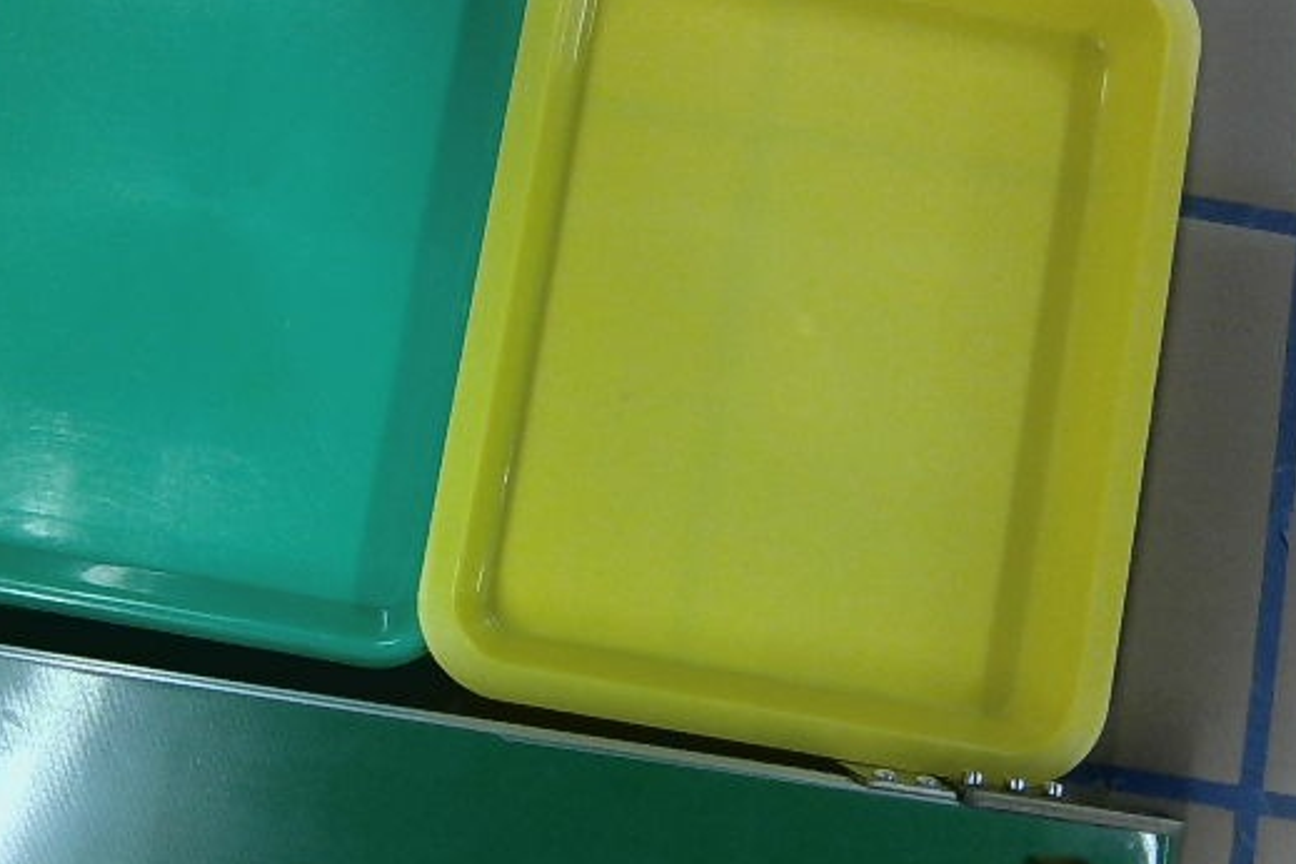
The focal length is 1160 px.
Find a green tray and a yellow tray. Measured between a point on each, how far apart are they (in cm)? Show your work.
Green tray: pixel (146, 333), depth ≈ 46.0 cm
Yellow tray: pixel (805, 403), depth ≈ 46.6 cm
Gap in the image plane ≈ 26.3 cm
Depth gap = 46.6 − 46.0 = 0.6 cm
Total distance = √(gap in the image plane² + depth gap²) = √(26.3² + 0.6²) = 26.3 cm
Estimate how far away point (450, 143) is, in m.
0.469
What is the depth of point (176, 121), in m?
0.466
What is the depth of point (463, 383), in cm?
43.6
